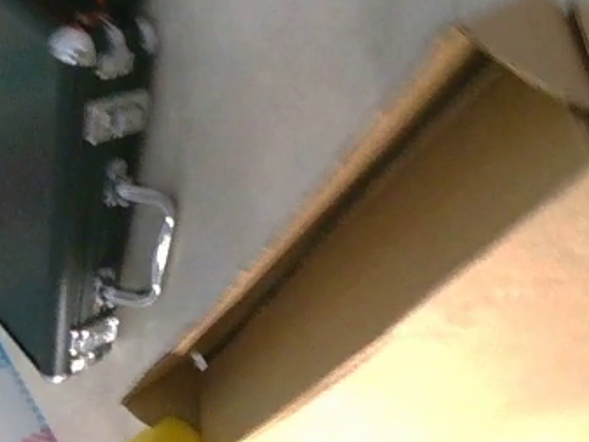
what is distance of the spot at pixel (256, 60) to the camera
(Unit: inches) Tell me briefly.
Roughly 14.0 in from the viewpoint.
what is distance of the spot at pixel (6, 306) to the camera
(Unit: inches) Tell me briefly.
Roughly 20.9 in from the viewpoint.
what is distance of the spot at pixel (273, 404) to the camera
(Unit: inches) Tell me briefly.
Roughly 8.5 in from the viewpoint.
what is distance of the spot at pixel (586, 117) to the camera
(Unit: inches) Tell me briefly.
Roughly 5.2 in from the viewpoint.
what is distance of the spot at pixel (476, 376) to the camera
(Unit: inches) Tell me briefly.
Roughly 7.7 in from the viewpoint.
what is distance of the spot at pixel (42, 86) to the camera
(Unit: inches) Tell me briefly.
Roughly 14.9 in from the viewpoint.
Need depth of the spot at pixel (140, 233) from the camera. (Unit: inches) Tell me briefly.
Its depth is about 18.9 in.
